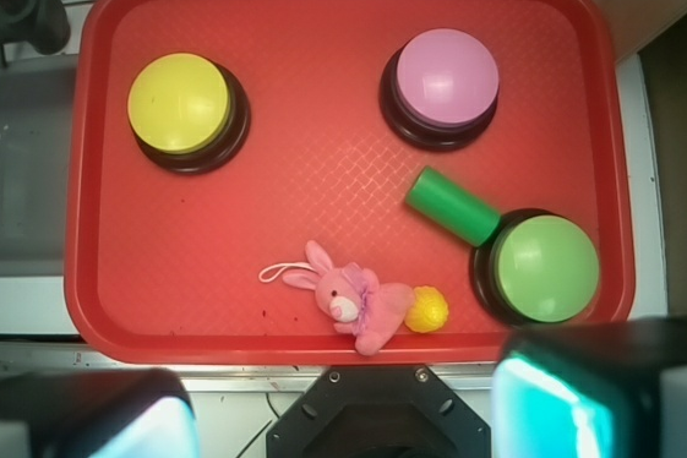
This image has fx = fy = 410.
<question>Which is farther from the spot the photo was taken from, the pale green button near <546, 266> or the red tray?</question>
<answer>That's the red tray.</answer>
<question>Figure out the length of the dark green cylinder.</question>
<answer>My estimate is 62 millimetres.</answer>
<question>How far off is the red tray near <270, 147> from the pink button near <446, 78>?</question>
<answer>About 135 millimetres, straight-line.</answer>
<question>How far away does the pink button near <446, 78> sit from the point where this was shot?</question>
<answer>It's 272 millimetres away.</answer>
<question>depth of the yellow button near <179, 102></question>
<answer>Roughly 270 millimetres from the viewpoint.</answer>
